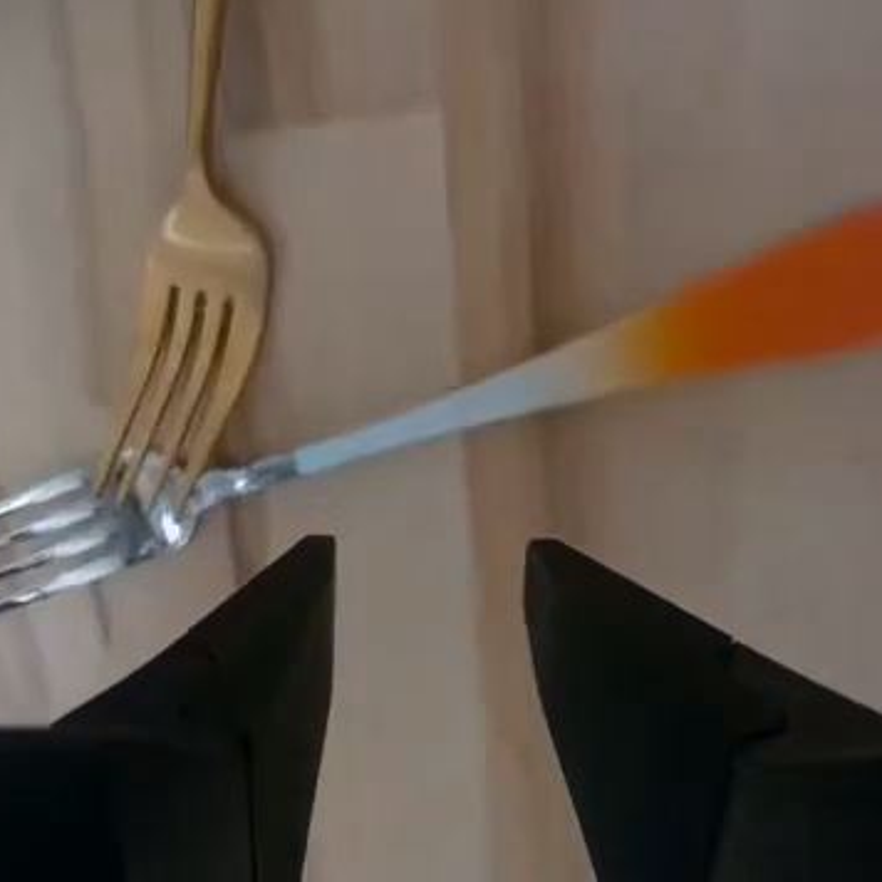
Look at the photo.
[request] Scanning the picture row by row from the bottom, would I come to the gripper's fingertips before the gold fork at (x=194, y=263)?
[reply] yes
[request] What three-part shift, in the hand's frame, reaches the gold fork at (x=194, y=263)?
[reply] left by 4.4 cm / up by 3.5 cm / forward by 5.8 cm
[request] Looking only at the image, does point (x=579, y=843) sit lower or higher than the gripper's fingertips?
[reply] lower
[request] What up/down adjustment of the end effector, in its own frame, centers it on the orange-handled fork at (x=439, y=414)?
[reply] up by 1.1 cm
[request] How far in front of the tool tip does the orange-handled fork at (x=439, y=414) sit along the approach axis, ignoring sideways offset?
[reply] about 4.2 cm
